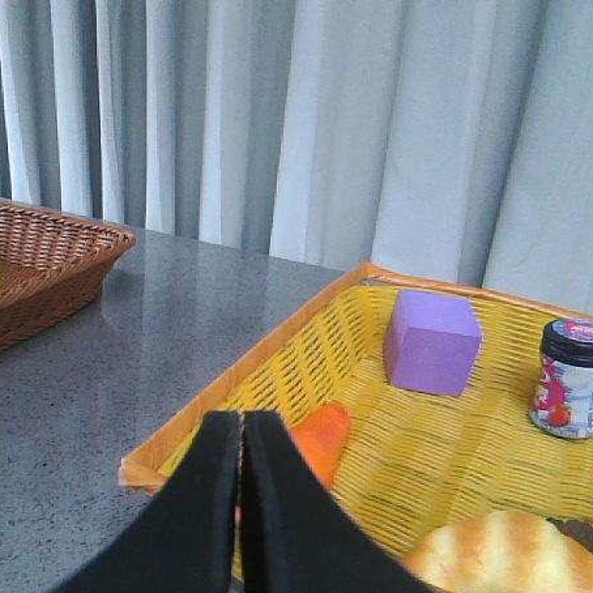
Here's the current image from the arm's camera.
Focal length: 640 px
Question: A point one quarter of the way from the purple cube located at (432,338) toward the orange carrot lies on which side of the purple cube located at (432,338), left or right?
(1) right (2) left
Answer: (2)

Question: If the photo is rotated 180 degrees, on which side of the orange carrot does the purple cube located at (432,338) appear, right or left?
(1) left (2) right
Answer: (1)

